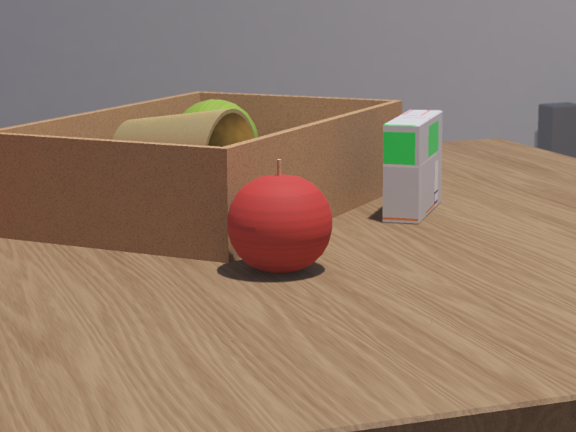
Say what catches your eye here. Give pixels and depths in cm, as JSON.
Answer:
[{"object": "box", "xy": [412, 165], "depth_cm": 93.9}]

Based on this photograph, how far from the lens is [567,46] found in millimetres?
3883

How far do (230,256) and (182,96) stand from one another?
33.2cm

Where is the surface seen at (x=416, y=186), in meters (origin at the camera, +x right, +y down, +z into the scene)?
(0.094, -0.022, 0.941)

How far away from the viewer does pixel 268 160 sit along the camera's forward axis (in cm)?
87.1

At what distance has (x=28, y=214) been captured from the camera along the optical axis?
2.955ft

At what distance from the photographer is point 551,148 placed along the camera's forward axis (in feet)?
12.196

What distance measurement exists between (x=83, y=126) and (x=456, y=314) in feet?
1.341

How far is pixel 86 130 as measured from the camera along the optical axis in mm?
1010

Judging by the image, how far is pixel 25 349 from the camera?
654 millimetres

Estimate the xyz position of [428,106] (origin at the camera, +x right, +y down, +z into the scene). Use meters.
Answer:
(0.456, -0.353, 4.163)

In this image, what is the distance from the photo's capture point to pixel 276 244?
2.547ft

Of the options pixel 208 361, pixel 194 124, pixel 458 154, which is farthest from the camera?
pixel 458 154

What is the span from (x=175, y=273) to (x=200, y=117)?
17.3cm

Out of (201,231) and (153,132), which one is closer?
(201,231)

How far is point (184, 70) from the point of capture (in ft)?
15.274

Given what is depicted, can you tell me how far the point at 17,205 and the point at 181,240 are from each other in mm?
135

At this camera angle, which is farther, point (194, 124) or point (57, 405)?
point (194, 124)
